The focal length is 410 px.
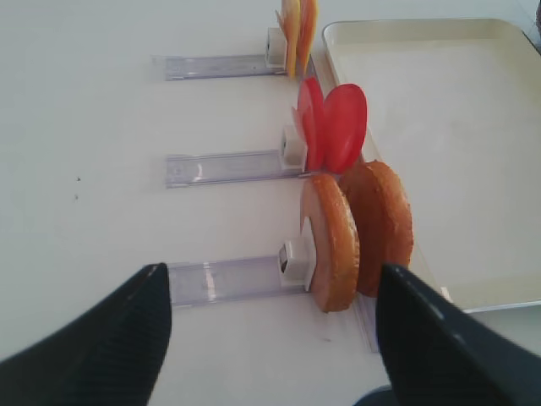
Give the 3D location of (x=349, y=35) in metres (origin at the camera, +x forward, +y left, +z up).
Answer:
(0.508, -0.095, 0.181)

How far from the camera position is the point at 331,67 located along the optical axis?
0.468 metres

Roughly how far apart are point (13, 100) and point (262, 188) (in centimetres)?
27.6

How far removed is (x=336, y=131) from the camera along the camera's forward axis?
13.75 inches

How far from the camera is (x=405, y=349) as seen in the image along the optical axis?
100 mm

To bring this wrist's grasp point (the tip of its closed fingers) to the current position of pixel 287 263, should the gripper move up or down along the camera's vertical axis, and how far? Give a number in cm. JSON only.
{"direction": "down", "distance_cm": 2.9}

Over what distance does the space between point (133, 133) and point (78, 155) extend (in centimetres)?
5.5

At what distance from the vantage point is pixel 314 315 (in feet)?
1.035

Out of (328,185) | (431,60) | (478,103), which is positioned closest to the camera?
(328,185)

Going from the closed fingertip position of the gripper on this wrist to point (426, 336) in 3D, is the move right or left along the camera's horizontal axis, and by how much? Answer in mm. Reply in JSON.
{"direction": "right", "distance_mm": 32}

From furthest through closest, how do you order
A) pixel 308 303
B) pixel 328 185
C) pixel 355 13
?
pixel 355 13 > pixel 308 303 > pixel 328 185

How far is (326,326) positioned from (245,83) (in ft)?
0.906

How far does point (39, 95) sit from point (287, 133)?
268 millimetres

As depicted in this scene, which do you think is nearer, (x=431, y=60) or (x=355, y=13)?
(x=431, y=60)

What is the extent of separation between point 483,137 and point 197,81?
31.1cm

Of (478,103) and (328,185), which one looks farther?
(478,103)

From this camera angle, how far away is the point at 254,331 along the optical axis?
306 millimetres

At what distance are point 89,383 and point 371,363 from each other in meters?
0.266

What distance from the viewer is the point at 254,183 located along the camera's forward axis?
1.261 feet

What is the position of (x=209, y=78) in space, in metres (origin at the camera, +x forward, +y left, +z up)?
(0.466, 0.070, 0.119)

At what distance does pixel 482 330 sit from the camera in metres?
0.082

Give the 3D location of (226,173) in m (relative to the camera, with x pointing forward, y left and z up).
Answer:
(0.389, 0.043, 0.010)

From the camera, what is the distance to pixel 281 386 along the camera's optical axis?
0.939 feet

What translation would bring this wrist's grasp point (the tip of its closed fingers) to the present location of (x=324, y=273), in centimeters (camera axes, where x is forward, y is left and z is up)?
(14.4, -3.3, -2.9)

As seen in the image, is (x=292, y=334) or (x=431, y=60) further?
(x=431, y=60)

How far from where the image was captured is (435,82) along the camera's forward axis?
1.570ft

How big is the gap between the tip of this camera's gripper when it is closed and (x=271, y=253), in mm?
224
